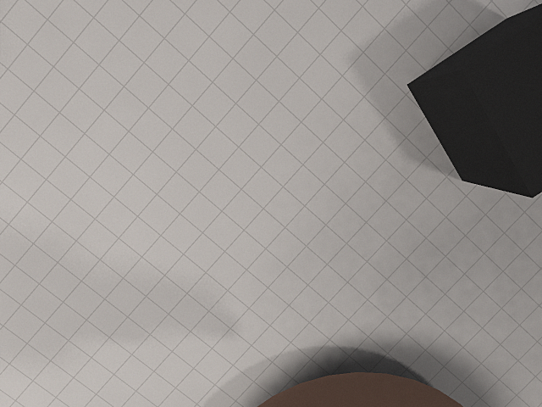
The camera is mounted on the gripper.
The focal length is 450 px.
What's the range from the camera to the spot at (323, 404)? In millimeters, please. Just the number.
220
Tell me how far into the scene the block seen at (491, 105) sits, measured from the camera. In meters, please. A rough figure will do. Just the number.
0.16
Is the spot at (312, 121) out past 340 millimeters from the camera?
no
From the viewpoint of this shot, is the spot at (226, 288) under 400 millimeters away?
yes
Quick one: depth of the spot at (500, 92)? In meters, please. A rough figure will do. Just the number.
0.16
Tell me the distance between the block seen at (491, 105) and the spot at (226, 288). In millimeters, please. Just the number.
140
